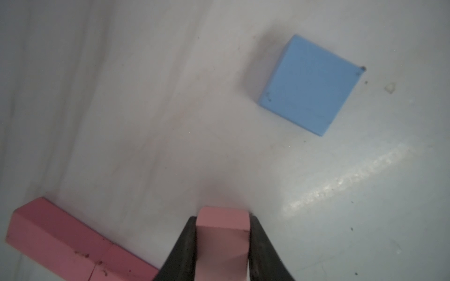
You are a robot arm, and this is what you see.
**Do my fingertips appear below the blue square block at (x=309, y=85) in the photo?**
Yes

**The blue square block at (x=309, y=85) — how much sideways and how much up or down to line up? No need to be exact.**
Right: 35 millimeters, then up: 77 millimeters

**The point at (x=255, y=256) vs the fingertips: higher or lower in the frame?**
Lower

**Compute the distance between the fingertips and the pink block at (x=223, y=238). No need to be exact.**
12 millimeters

